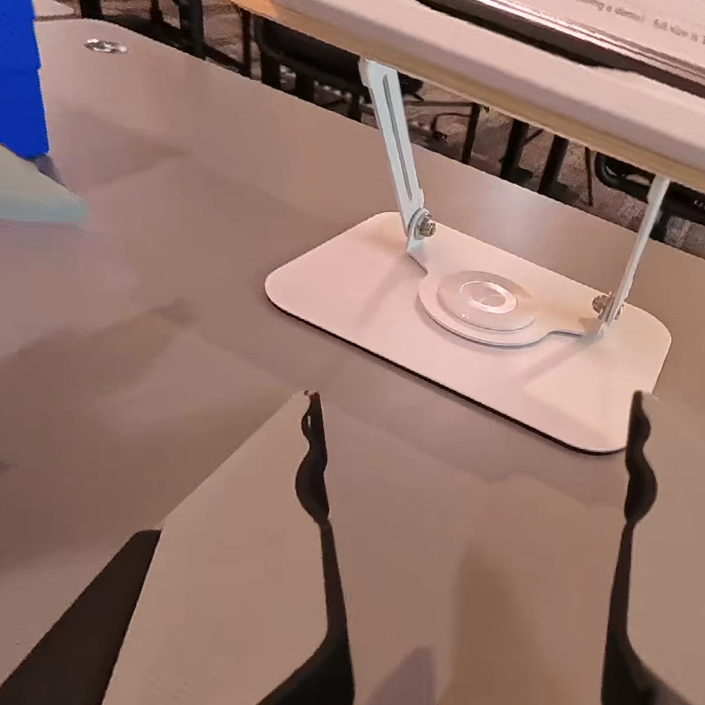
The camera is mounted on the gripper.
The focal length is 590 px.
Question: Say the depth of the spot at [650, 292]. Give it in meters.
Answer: Maybe 0.420 meters.

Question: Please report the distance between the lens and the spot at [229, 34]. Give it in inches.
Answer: The depth is 150.5 inches.

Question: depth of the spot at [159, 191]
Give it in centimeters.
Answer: That's 44.7 centimeters.

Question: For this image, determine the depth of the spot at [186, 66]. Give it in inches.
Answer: 26.4 inches, roughly.

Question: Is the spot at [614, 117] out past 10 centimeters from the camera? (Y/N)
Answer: Y.

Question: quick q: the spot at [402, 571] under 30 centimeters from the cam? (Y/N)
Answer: Y.

